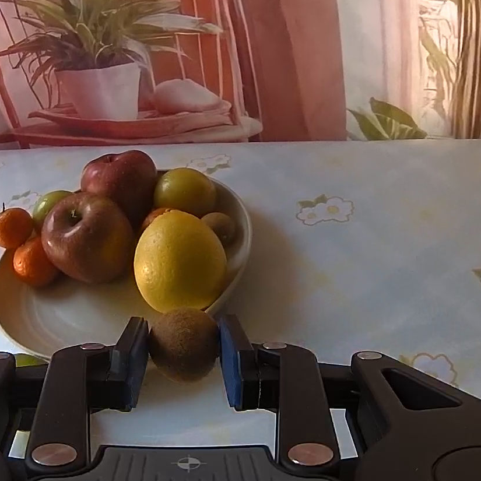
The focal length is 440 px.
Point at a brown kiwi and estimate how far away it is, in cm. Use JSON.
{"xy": [183, 343], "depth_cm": 12.4}
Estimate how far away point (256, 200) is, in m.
0.36
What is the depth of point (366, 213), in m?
0.32
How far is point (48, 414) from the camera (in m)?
0.07
